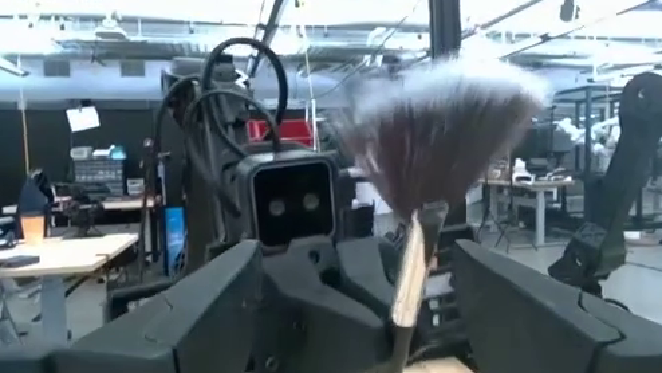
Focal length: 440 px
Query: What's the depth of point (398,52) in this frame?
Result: The camera is 4.6 m from point (398,52).
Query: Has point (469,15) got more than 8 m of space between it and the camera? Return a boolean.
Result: false
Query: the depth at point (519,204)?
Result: Point (519,204) sits about 4.7 m away.
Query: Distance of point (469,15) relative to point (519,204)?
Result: My estimate is 2.1 m.
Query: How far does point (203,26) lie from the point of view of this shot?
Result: It's 4.3 m away.
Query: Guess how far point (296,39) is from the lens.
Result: Estimated at 4.5 m.
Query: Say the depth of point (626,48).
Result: I'd estimate 4.6 m.
